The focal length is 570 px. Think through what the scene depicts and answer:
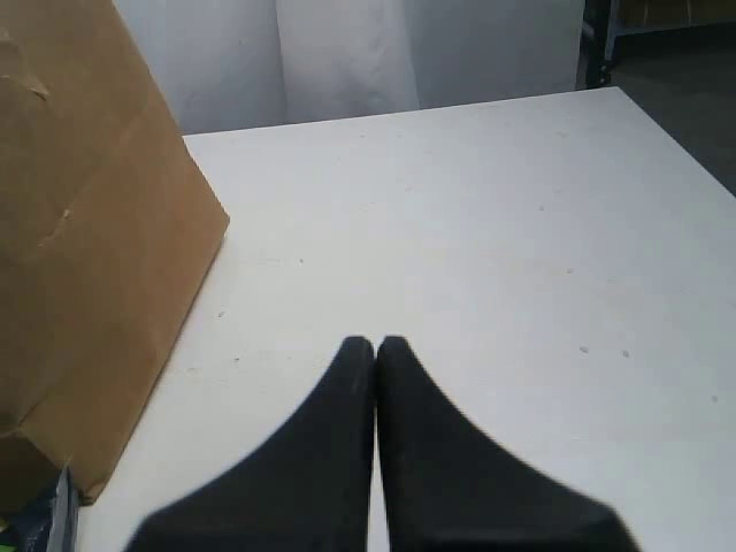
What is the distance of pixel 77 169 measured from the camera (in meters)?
0.287

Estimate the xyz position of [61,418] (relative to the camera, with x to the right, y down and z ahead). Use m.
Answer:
(-0.147, 0.080, 0.276)

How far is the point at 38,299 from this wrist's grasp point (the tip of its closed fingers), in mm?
205

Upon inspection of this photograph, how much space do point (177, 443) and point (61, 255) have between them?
0.122 meters

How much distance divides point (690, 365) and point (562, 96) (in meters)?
0.421

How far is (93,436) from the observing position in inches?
11.71

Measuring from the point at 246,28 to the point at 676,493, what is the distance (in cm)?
71.4

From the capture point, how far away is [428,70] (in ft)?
2.544

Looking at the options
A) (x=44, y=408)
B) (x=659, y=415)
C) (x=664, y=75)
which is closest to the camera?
(x=44, y=408)

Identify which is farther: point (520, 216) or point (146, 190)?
point (520, 216)

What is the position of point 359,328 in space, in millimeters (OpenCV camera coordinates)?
(-5, 51, 381)

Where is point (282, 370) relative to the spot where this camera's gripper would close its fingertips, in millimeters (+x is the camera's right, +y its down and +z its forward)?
(-55, 41, 237)

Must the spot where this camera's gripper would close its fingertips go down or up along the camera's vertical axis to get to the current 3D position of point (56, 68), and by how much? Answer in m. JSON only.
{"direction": "up", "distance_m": 0.122}

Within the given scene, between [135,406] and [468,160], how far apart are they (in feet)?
1.230

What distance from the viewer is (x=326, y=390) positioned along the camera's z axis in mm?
91

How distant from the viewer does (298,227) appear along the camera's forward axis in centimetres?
49.1

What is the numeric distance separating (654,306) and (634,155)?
21.7 cm

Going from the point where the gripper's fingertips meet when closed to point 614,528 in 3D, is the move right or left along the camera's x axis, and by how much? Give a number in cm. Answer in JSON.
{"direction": "right", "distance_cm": 2.1}

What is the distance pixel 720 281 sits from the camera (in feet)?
1.259

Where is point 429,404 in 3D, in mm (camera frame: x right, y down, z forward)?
(10, 23, 87)

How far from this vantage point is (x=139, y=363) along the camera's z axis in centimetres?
33.6

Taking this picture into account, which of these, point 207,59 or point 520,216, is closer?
point 520,216

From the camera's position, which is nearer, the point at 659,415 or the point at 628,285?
the point at 659,415

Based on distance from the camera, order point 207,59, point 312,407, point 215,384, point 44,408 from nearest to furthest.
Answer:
point 312,407 → point 44,408 → point 215,384 → point 207,59

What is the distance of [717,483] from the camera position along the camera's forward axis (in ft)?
0.887

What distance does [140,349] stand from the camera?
0.338 meters

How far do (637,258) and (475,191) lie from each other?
0.494 ft
